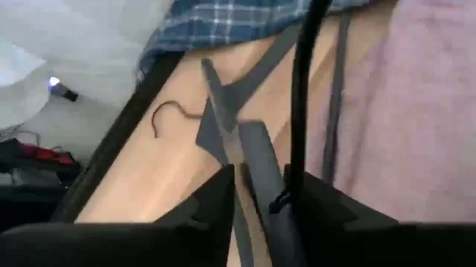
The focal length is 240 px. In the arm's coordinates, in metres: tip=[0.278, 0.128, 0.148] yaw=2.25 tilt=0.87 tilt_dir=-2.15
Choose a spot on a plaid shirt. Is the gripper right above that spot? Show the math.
Plaid shirt: pixel (205, 23)
Going straight down, the gripper lands at: (262, 177)
Error right in the picture ~ -0.090 m
Error up in the picture ~ 0.246 m
Picture right, in the arm's axes = (cos(yaw), sin(yaw)) = (cos(2.25), sin(2.25)) = (-0.628, 0.778)
Picture up, in the arm's axes = (-sin(yaw), cos(yaw)) = (-0.778, -0.628)
Move = error right * picture right + error up * picture up = -0.090 * (-0.628, 0.778) + 0.246 * (-0.778, -0.628) = (-0.135, -0.225) m
Target = tip + move = (0.278, 0.128) + (-0.135, -0.225) = (0.143, -0.097) m
Length of the move = sqrt((-0.135)**2 + (-0.225)**2) = 0.262 m
Lined up (within 0.02 m)? 0.262 >= 0.02, so no
